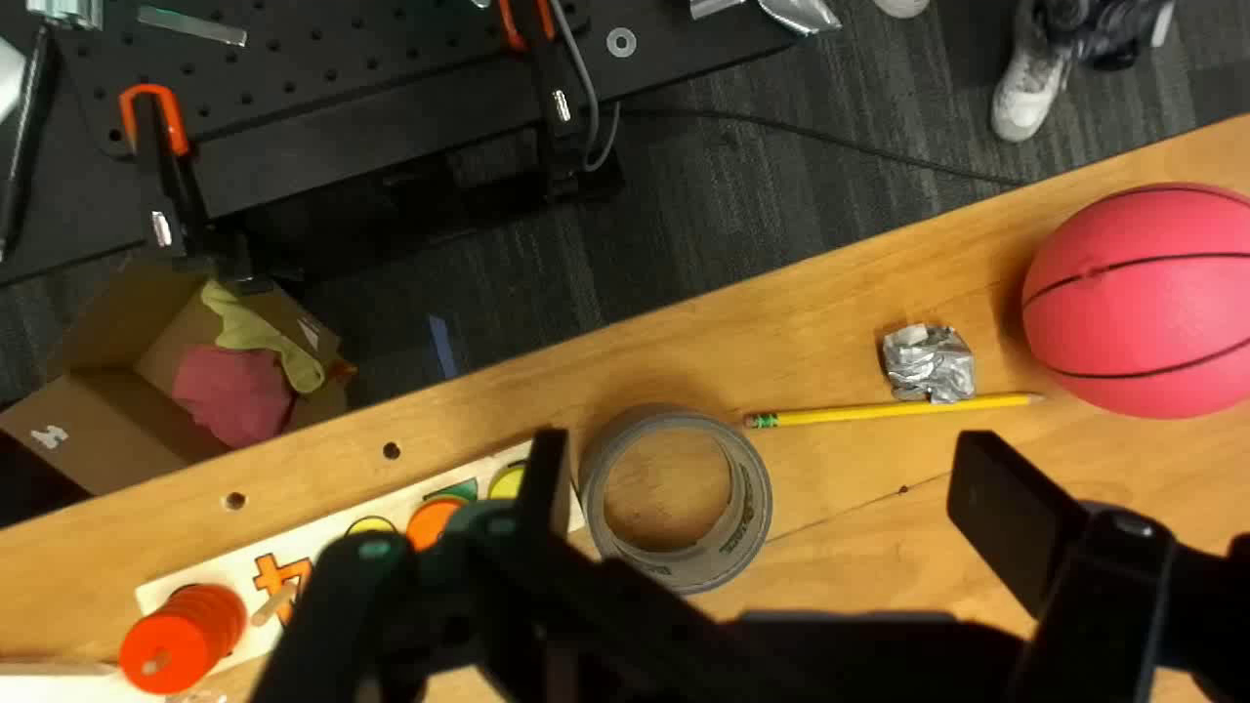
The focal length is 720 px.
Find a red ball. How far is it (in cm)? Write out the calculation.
Pixel: (1147, 303)
Edges: (1134, 189), (1134, 415)
Span in pixels = 415 - 189 = 226 px
Actual span ≈ 11.3 cm
Distance = focal length · actual span / span in pixels = 720 · 11.3 / 226 = 36.0 cm
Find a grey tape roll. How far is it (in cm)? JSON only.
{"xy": [728, 547], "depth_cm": 37.0}
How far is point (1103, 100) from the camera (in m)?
1.448
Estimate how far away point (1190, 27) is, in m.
1.470
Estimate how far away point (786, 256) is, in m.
1.339
